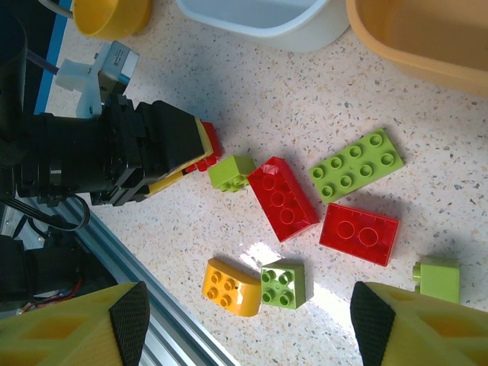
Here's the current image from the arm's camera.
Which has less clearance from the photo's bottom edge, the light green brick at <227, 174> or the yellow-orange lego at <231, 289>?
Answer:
the yellow-orange lego
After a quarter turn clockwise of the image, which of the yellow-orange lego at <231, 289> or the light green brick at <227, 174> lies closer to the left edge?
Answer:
the yellow-orange lego
